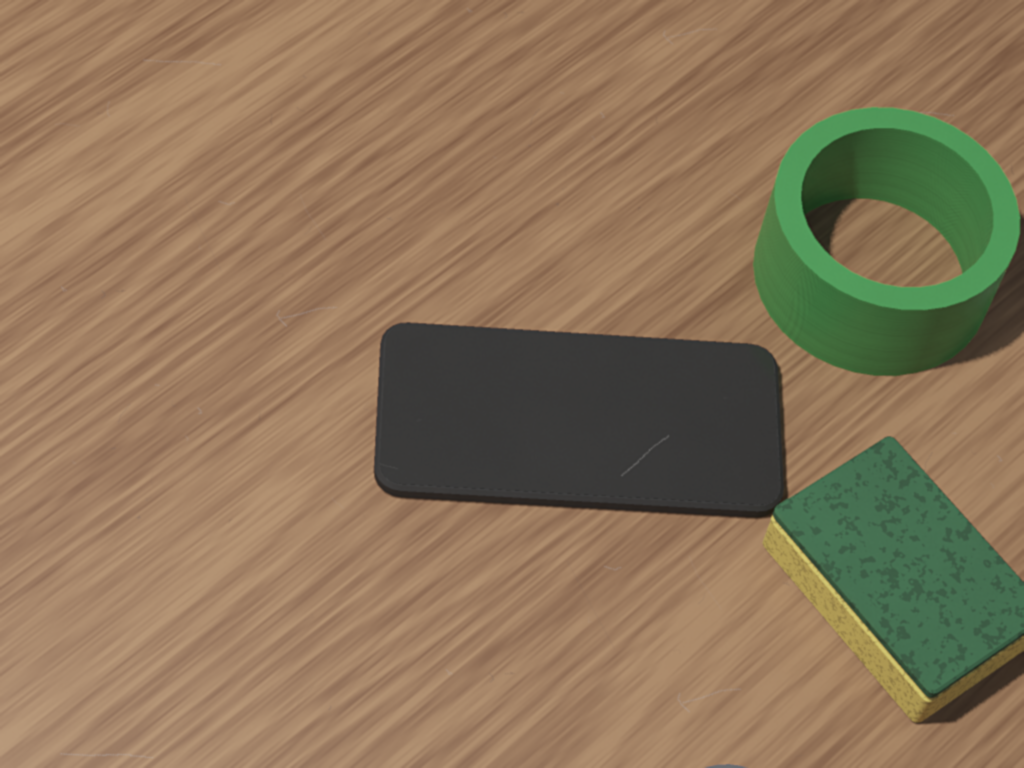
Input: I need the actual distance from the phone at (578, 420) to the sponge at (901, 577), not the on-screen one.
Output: 13.7 cm
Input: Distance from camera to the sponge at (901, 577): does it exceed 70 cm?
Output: yes
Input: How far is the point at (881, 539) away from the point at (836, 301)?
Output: 9.7 cm
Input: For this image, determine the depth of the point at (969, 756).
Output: 90.2 cm
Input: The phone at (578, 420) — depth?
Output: 95.2 cm
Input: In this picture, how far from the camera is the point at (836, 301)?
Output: 95.2 cm
